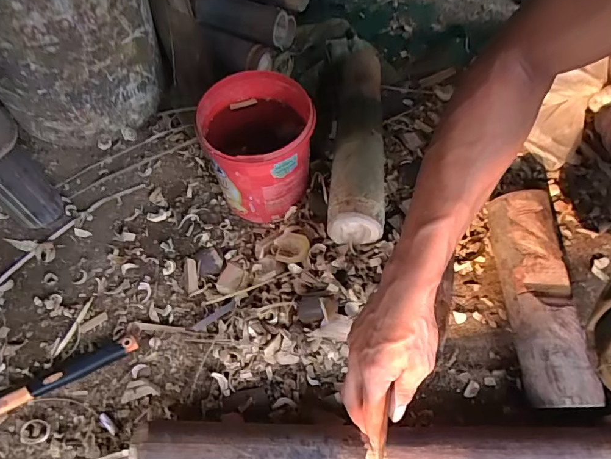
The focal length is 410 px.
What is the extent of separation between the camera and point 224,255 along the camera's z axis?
1.877 feet

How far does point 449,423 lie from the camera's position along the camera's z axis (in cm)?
46.4

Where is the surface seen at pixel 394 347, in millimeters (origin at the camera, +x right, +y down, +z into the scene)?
(75, 101, 349)

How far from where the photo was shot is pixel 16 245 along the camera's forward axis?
0.57 meters

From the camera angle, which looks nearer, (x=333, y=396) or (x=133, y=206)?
(x=333, y=396)

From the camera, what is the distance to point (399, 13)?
0.90 m

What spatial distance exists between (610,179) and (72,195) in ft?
2.72

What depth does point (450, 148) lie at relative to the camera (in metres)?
0.37

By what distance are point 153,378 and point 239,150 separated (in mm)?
304

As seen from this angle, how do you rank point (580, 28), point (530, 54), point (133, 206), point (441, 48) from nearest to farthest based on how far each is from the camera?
point (580, 28)
point (530, 54)
point (133, 206)
point (441, 48)

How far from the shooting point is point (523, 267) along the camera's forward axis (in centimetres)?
52.3

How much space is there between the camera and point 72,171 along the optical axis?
2.079 ft

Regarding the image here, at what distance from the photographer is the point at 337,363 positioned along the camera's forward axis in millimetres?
497

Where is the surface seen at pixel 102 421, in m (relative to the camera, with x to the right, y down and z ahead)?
(-0.241, 0.228, 0.461)

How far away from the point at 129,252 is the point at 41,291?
5.01 inches

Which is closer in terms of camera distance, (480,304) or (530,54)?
(530,54)

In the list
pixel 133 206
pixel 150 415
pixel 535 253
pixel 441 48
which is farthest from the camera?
pixel 441 48

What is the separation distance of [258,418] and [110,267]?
291mm

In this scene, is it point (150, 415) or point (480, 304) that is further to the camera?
point (480, 304)

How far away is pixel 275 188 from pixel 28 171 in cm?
32.0

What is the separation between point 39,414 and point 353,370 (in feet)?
1.27

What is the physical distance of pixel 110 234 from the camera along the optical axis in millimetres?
579

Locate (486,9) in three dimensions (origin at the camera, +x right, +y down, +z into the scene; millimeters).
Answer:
(384, -466, 922)
